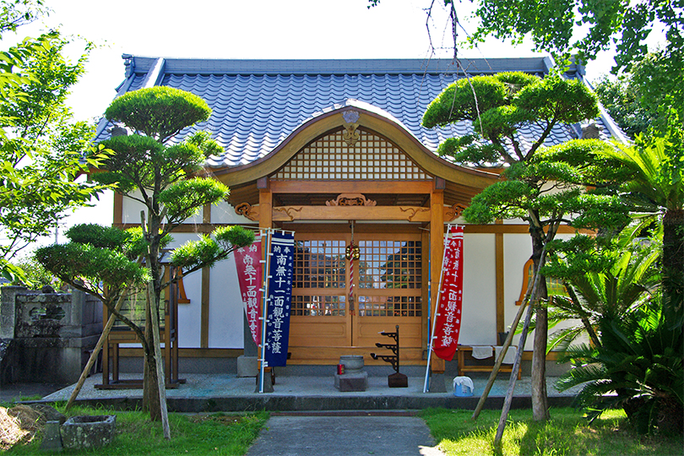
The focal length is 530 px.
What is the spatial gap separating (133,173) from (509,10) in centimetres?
534

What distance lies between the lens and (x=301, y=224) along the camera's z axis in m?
11.3

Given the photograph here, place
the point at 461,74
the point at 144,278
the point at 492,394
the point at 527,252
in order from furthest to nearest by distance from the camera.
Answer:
the point at 461,74, the point at 527,252, the point at 492,394, the point at 144,278

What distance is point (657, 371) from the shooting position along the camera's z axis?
6250 millimetres

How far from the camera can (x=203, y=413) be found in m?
8.23

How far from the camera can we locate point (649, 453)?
5832 mm

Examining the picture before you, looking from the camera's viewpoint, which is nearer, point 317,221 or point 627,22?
point 627,22

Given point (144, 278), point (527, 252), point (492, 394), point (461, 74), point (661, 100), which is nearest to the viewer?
point (661, 100)

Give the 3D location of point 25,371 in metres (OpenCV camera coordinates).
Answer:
(-6.22, 2.82, 10.37)

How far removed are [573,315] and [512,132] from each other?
2855 millimetres

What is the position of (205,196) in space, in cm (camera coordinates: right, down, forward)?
(-183, -43, 709)

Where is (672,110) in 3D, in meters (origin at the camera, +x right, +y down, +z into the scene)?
(3.22, -1.15, 5.13)

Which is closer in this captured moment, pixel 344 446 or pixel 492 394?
pixel 344 446

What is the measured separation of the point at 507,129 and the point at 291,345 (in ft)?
21.0

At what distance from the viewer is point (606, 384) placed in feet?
21.5

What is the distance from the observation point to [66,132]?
694cm

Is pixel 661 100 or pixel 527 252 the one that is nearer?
pixel 661 100

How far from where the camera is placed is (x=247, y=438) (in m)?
6.68

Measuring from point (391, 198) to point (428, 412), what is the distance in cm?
441

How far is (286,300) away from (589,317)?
15.9 feet

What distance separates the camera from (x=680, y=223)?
715 cm

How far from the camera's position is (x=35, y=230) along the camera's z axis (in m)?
7.10

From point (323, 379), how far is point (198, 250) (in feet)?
14.3
